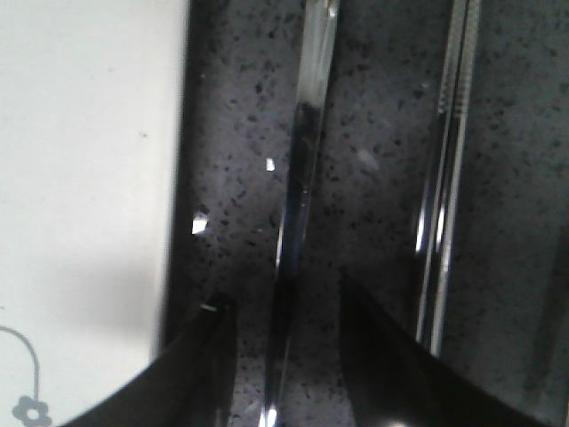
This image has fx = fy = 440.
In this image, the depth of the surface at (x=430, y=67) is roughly 4.8 inches.
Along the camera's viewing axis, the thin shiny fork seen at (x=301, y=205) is 5.0 inches out.
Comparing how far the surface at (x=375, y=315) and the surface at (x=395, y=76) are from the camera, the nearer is the surface at (x=375, y=315).
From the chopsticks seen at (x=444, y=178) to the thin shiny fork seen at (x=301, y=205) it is 1.6 inches.
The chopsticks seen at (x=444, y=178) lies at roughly 4.9 inches from the camera.
